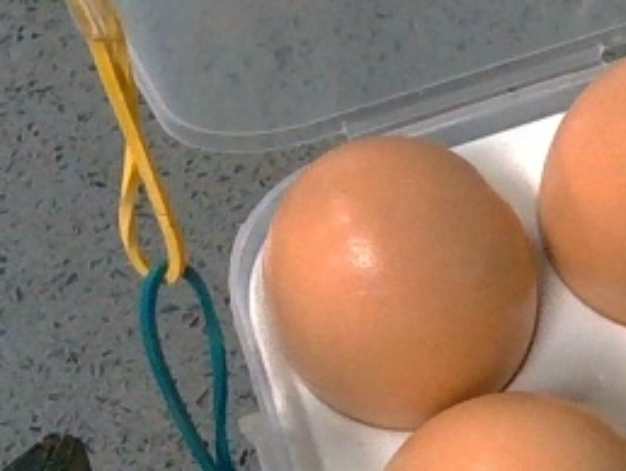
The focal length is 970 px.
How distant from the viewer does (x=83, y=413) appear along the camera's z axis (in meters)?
0.189

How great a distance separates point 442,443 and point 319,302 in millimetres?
25

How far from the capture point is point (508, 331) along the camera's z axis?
0.139 metres

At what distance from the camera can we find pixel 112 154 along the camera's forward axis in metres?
0.217

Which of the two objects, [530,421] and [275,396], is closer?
[530,421]

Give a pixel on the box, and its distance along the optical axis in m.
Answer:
(602, 360), 0.145 m

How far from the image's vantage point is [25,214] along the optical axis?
0.213 metres

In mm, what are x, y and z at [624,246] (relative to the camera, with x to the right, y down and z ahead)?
(45, 2, 136)

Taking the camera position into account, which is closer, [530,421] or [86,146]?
[530,421]

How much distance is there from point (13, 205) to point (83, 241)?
20mm

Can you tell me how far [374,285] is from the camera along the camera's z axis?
0.130m

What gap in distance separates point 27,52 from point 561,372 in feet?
0.499

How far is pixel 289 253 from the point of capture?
13.6 cm

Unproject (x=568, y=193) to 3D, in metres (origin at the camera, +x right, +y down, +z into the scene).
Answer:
(0.038, -0.006, 0.142)

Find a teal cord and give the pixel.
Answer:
(168, 382)

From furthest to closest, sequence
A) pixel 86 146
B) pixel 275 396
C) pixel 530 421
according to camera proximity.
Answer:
pixel 86 146, pixel 275 396, pixel 530 421

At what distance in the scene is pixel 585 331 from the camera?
0.485ft

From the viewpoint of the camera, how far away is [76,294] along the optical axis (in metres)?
0.201

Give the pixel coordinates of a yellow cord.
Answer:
(110, 81)

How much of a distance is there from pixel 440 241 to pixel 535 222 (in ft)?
0.099
